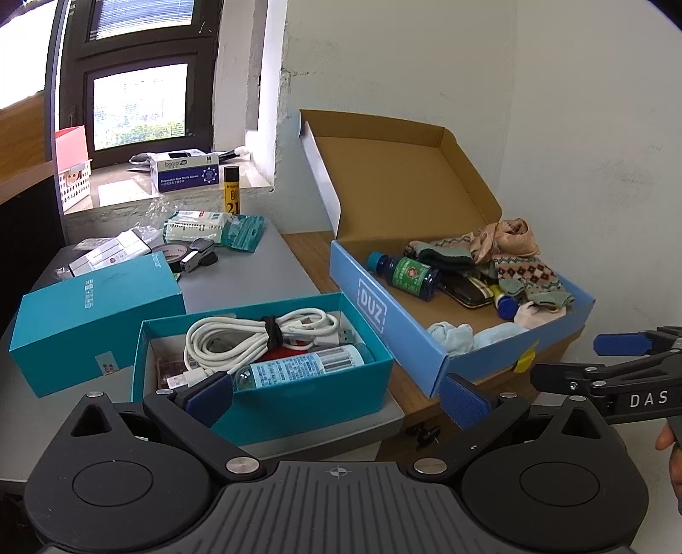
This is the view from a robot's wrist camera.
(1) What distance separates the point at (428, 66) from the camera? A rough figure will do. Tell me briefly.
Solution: The depth is 53 cm.
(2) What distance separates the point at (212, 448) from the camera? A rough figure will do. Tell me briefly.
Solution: The depth is 6 cm.
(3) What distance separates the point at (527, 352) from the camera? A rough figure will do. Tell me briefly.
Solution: The depth is 32 cm.
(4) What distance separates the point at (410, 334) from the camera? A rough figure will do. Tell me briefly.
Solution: The depth is 28 cm.
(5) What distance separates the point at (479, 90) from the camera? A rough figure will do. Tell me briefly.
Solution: The depth is 59 cm.
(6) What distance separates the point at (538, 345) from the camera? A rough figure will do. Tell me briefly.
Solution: The depth is 33 cm.
